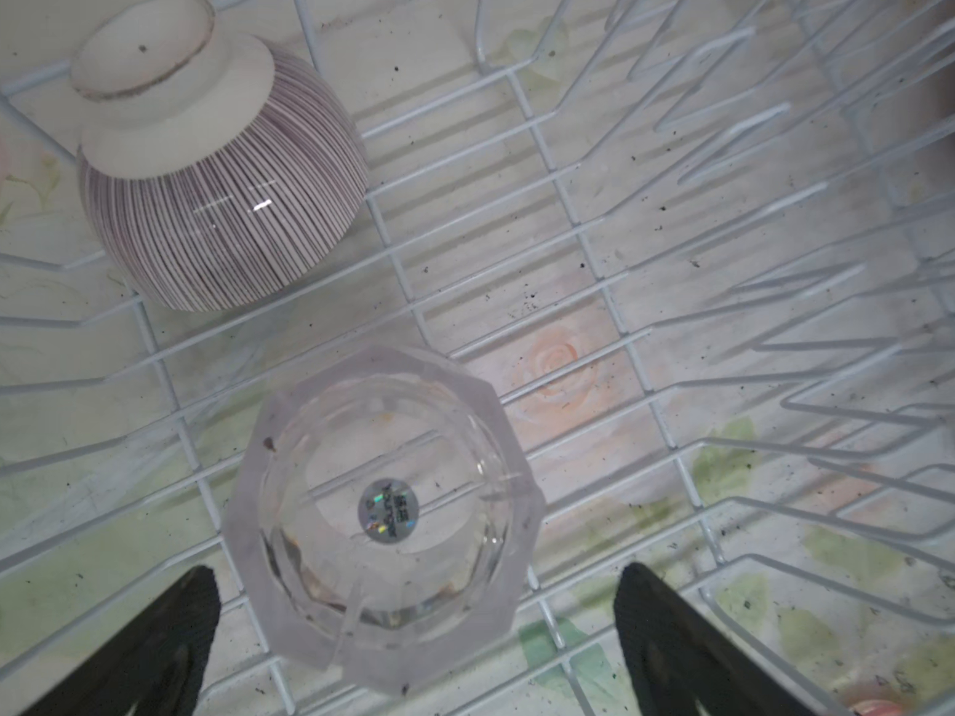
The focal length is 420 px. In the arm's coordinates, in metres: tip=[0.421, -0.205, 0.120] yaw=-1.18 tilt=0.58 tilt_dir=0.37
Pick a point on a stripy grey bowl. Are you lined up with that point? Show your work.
Stripy grey bowl: pixel (223, 173)
Going straight down, the gripper lands at: (416, 595)
Offset right in the image ≈ -0.059 m
Offset up in the image ≈ 0.108 m
Image right, in the arm's axes = (cos(yaw), sin(yaw)) = (cos(-1.18), sin(-1.18)) = (0.381, -0.925)
Image up, in the arm's axes = (-sin(yaw), cos(yaw)) = (0.925, 0.381)
Move = offset right × image right + offset up × image up = -0.059 × (0.381, -0.925) + 0.108 × (0.925, 0.381) = (0.077, 0.096) m
New position = tip + move = (0.421, -0.205) + (0.077, 0.096) = (0.498, -0.109) m
Distance to move = √(0.077² + 0.096²) = 0.123 m
Lined up (within 0.02 m)? 0.123 ≥ 0.02, so no
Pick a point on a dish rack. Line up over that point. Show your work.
Dish rack: pixel (727, 301)
Going straight down, the gripper lands at: (416, 595)
Offset right in the image ≈ 0.160 m
Offset up in the image ≈ 0.089 m
Image right, in the arm's axes = (cos(yaw), sin(yaw)) = (cos(-1.18), sin(-1.18)) = (0.381, -0.925)
Image up, in the arm's axes = (-sin(yaw), cos(yaw)) = (0.925, 0.381)
Move = offset right × image right + offset up × image up = 0.160 × (0.381, -0.925) + 0.089 × (0.925, 0.381) = (0.143, -0.114) m
New position = tip + move = (0.421, -0.205) + (0.143, -0.114) = (0.564, -0.319) m
Distance to move = √(0.143² + (-0.114)²) = 0.183 m
Lined up to begin with (within 0.02 m)? 0.183 ≥ 0.02, so no
